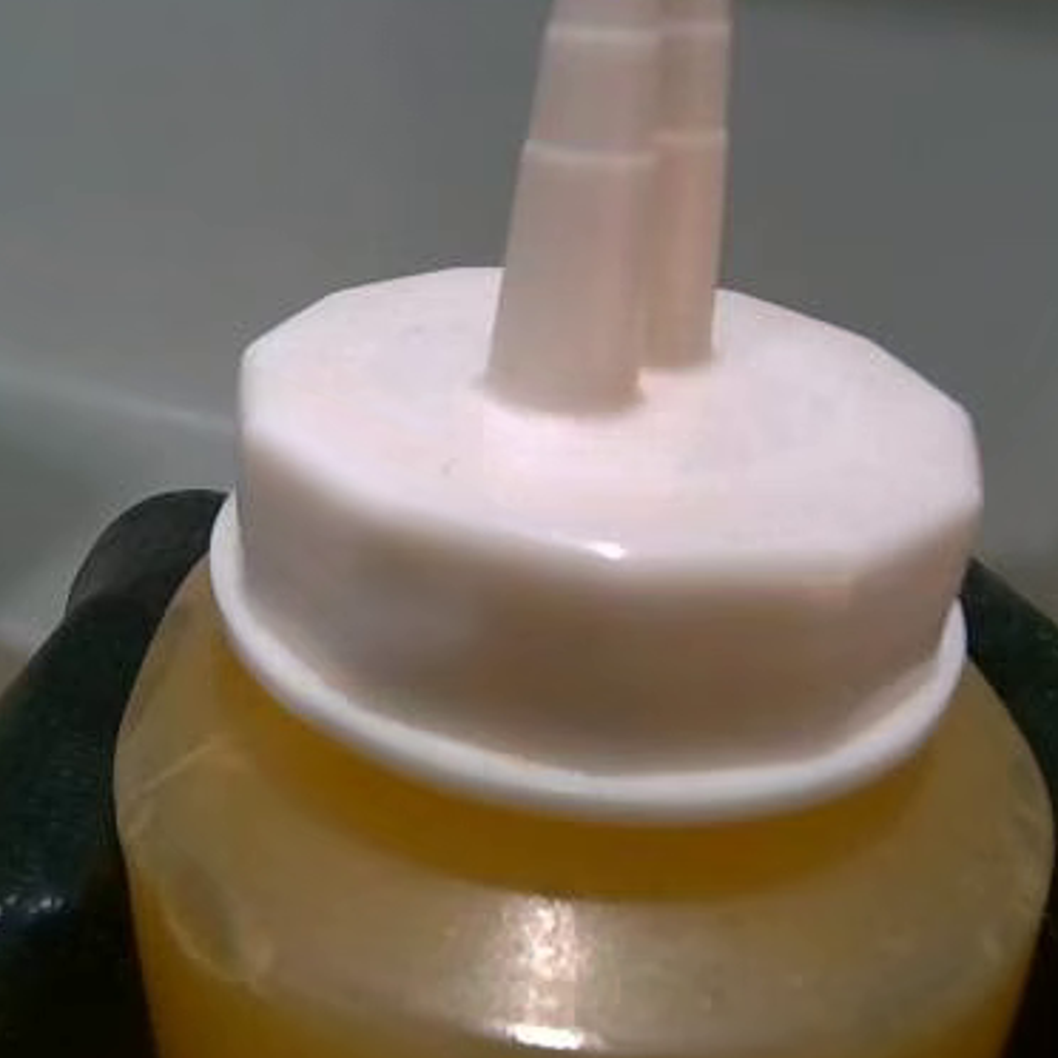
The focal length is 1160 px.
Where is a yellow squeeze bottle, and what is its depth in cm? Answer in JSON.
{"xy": [499, 766], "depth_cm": 5.4}
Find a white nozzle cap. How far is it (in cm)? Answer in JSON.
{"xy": [516, 632], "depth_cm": 5.2}
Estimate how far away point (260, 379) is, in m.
0.062
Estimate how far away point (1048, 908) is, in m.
0.059
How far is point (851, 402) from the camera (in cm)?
6.5
